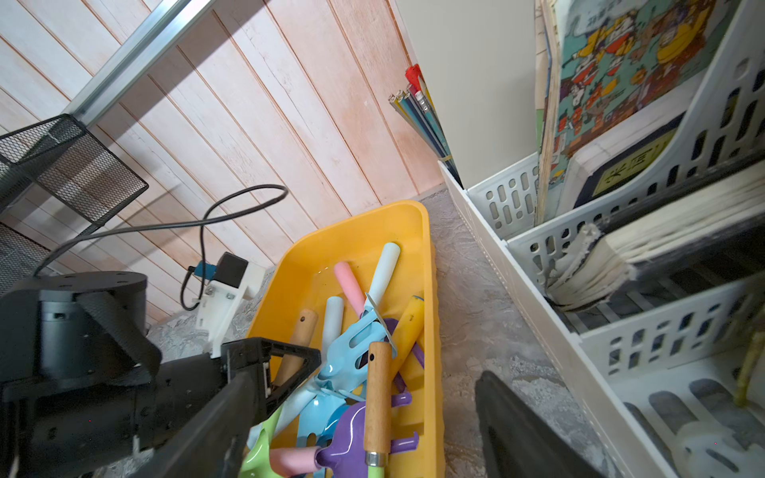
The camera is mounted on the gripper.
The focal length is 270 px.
(1) What's the approach-axis offset to the pink handle near (344, 274) from the fingertips, in centimeters?
Solution: 26.8 cm
(2) How big is the sideways gap from the hand to the pink handle near (344, 274), and which way, in centimeters?
Solution: left by 3.7 cm
(3) fingertips to the wooden handle near (378, 384), forward component along the tool axis only, in centimeters?
Solution: 9.8 cm
